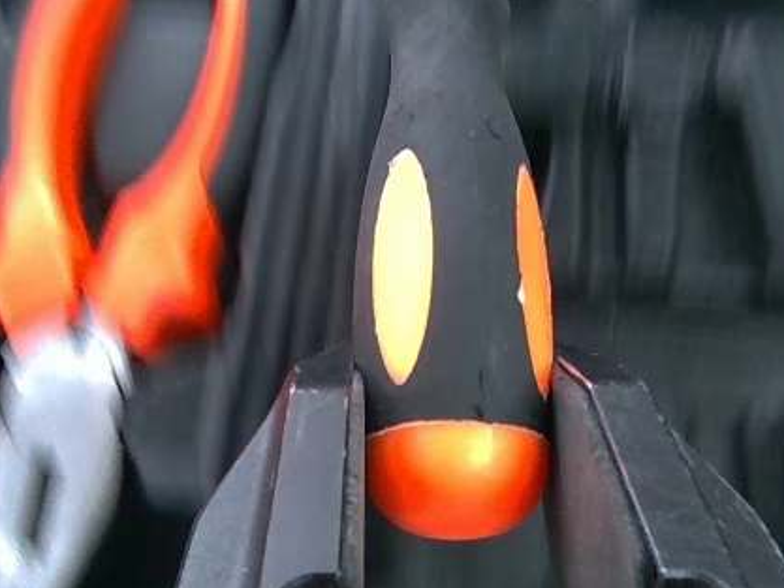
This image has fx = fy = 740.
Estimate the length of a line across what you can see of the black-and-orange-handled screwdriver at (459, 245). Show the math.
Real span ≈ 2.4 cm
Edge pixels: (358, 245), (546, 245)
Apparent span = 546 − 358 = 188 px
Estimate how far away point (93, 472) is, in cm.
11.2
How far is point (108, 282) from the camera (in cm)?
12.1
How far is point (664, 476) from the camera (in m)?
0.068
